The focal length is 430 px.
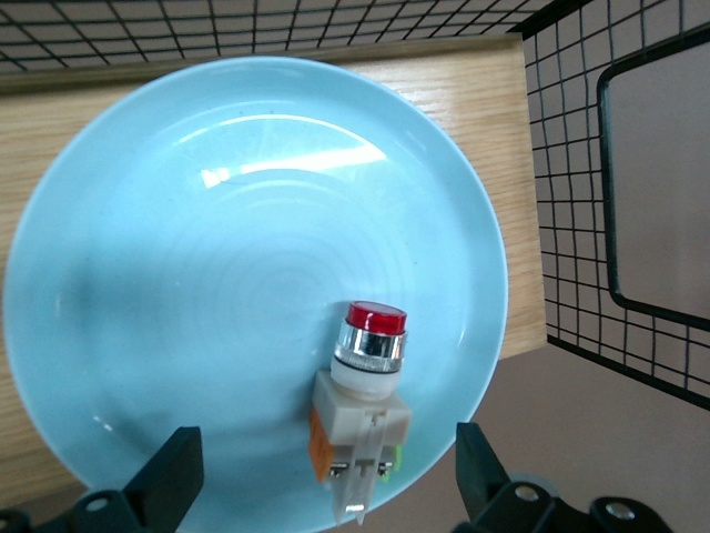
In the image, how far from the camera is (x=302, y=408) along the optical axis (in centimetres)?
18.6

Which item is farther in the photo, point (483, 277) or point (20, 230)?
point (483, 277)

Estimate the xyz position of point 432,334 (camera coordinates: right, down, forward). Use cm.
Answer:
(3.4, 2.9, 19.6)

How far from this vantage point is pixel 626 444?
0.54m

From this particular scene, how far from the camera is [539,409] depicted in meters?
0.49

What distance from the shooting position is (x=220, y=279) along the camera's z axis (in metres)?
0.17

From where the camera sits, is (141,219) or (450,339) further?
(450,339)

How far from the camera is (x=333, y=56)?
172 mm

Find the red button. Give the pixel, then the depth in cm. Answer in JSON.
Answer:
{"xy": [365, 401], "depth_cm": 16.7}

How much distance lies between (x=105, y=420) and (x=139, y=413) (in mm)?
11

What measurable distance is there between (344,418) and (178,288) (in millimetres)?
81

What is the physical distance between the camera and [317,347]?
18.4 cm

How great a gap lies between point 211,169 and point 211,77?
0.03 m

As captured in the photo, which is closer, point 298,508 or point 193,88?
point 193,88

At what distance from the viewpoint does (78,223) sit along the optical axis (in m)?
0.15

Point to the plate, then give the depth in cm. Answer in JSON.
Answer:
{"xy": [222, 278], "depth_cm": 17.0}

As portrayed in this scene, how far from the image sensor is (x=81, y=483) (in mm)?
164

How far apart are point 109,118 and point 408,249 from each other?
0.12m

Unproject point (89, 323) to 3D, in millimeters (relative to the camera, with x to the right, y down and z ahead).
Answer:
(-99, 19, 157)
